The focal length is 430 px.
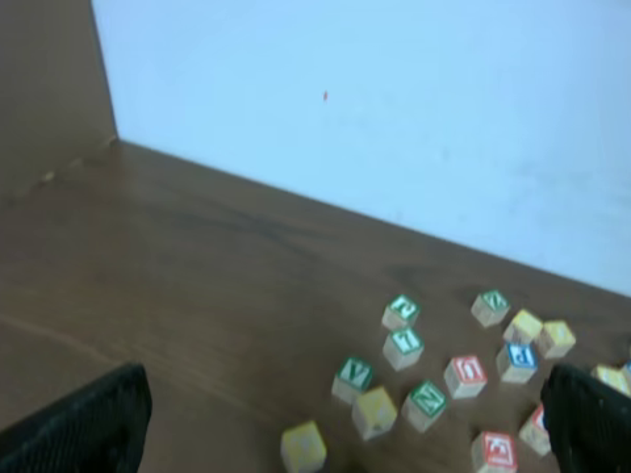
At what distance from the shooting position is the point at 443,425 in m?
0.417

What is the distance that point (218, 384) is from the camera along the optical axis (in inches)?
16.79

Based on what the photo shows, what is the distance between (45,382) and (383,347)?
13.15 inches

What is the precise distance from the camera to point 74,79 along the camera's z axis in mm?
626

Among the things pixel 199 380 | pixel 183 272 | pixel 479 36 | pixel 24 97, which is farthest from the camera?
pixel 24 97

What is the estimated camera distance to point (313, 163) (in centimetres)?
64.3

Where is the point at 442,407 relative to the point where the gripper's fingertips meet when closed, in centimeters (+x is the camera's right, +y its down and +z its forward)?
(11.5, 12.9, 30.2)

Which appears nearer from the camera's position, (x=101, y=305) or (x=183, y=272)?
(x=101, y=305)

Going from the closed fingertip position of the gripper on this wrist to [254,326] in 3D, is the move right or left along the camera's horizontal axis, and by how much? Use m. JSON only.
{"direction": "left", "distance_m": 0.073}

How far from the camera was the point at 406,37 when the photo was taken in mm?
497

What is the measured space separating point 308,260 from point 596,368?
362mm

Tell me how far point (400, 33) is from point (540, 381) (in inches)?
17.10

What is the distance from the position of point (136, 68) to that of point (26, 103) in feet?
0.505

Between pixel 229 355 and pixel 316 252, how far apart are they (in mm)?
190

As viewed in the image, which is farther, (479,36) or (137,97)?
(137,97)

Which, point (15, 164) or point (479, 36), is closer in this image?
point (479, 36)

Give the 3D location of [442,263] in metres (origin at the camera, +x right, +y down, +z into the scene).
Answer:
(0.181, 0.038, 0.597)

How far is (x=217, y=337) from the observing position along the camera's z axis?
46.7 centimetres

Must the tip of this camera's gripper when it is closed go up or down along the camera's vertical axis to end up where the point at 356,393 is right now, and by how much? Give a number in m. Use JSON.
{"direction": "down", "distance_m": 0.117}

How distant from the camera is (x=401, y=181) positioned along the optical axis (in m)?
0.611

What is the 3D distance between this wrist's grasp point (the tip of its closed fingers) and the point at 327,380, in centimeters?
36.4

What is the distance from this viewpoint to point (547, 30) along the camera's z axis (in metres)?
0.444

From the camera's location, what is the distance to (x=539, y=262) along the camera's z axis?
61.1cm

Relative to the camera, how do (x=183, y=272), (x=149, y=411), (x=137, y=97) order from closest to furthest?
(x=149, y=411)
(x=183, y=272)
(x=137, y=97)

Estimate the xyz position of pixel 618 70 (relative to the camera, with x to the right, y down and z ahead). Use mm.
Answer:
(331, -182, 441)

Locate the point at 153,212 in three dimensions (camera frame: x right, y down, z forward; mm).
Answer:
(-225, -34, 610)

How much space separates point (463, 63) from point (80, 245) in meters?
0.514
